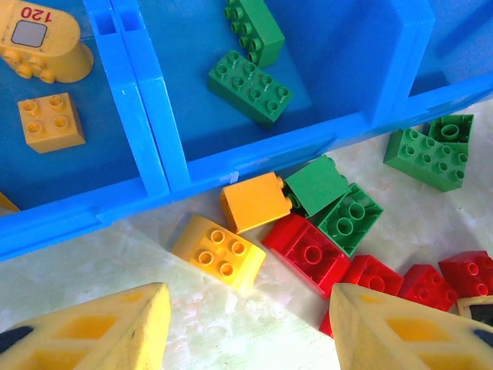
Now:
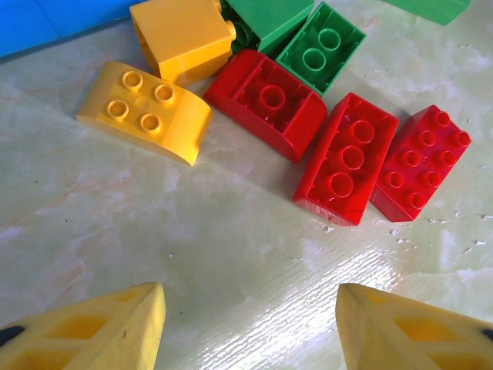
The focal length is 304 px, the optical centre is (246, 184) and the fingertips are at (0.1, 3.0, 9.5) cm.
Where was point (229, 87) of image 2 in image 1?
[283, 244]
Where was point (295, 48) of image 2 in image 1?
[332, 218]
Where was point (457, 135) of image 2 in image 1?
[446, 293]
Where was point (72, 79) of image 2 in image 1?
[168, 219]
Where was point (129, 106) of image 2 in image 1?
[213, 256]
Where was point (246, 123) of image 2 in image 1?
[291, 268]
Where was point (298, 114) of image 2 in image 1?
[330, 270]
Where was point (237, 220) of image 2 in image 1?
[276, 340]
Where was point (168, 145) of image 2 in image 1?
[236, 286]
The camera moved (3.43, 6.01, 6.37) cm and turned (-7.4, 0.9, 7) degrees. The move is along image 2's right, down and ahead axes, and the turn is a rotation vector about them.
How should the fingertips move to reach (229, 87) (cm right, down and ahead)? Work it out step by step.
In image 1: (283, 244)
Lens distortion: small
Without the rotation = (283, 244) rotated by (7.4, -0.9, -7) degrees = (282, 199)
Shift in y = 199 − 87 = 112 px
Pixels from centre = 199 − 184 = 15 px
Depth = (focal length × move down − pixels from centre × move ahead) / shift = (304 × 6.01 − 15 × 6.37) / 112 = (1827.04 − 95.55) / 112 = 1731.49 / 112 = 15.5 cm
Right of the camera = (x − centre x) × depth / focal length = (229 − 246) × 15.5 / 304 = -0.9 cm
Down from the camera = (y − centre y) × depth / focal length = (87 − 184) × 15.5 / 304 = -4.9 cm
From the fingertips = (right, down, depth) − fingertips = (-0.9, -4.9, 15.5) − (0.1, 3.0, 9.5) = (-1.0, -7.9, 6.0) cm
If I closed now, would that point be between the fingertips? no
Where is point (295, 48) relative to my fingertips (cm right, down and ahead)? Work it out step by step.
In image 1: (332, 218)
Lens distortion: small
Without the rotation = (332, 218) rotated by (7.4, -0.9, -7) degrees = (328, 168)
Shift in y = 168 − 48 = 120 px
Pixels from centre = 168 − 184 = -16 px
Depth = (focal length × move down − pixels from centre × move ahead) / shift = (304 × 6.01 − (-16) × 6.37) / 120 = (1827.04 − (-101.92)) / 120 = 1928.96 / 120 = 16.1 cm
Right of the camera = (x − centre x) × depth / focal length = (295 − 246) × 16.1 / 304 = 2.6 cm
Down from the camera = (y − centre y) × depth / focal length = (48 − 184) × 16.1 / 304 = -7.2 cm
From the fingertips = (right, down, depth) − fingertips = (2.6, -7.2, 16.1) − (0.1, 3.0, 9.5) = (2.5, -10.2, 6.6) cm
If I closed now, would that point be between the fingertips? no
